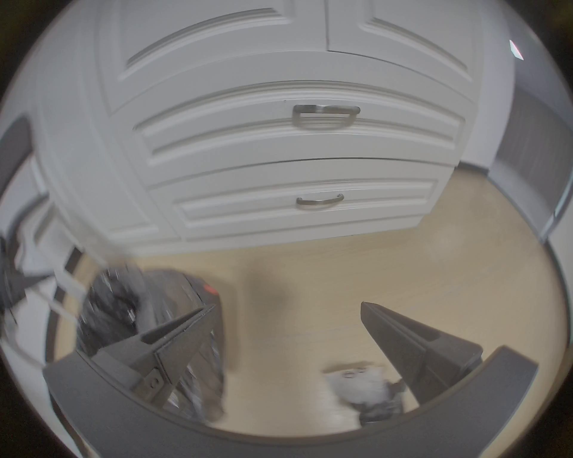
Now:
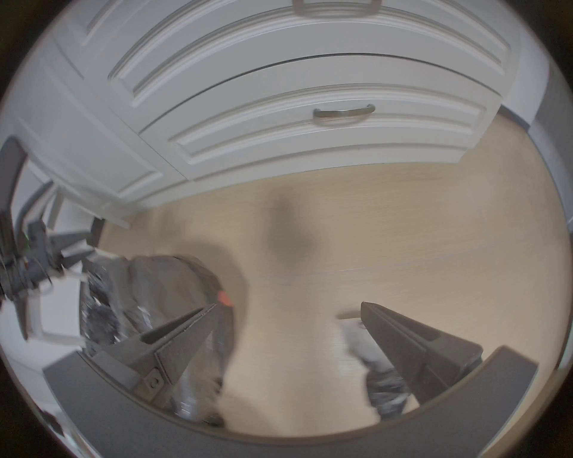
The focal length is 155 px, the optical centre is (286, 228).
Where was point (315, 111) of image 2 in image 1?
[298, 199]
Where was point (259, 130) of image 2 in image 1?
[253, 210]
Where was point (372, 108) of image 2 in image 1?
[342, 197]
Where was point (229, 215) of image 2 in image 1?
[216, 277]
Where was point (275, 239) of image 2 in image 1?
[260, 303]
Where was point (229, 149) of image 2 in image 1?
[225, 221]
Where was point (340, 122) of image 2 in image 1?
[317, 207]
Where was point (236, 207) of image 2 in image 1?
[224, 271]
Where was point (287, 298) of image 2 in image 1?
[271, 357]
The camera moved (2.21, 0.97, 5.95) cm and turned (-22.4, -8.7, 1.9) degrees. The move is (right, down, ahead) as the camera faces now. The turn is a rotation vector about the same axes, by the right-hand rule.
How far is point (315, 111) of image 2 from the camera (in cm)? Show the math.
Match in image 1: (298, 199)
Lens distortion: too large to triangulate
Depth ≈ 22.2 cm
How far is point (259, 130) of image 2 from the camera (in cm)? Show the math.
Match in image 1: (253, 210)
Lens distortion: too large to triangulate
Depth ≈ 26.1 cm
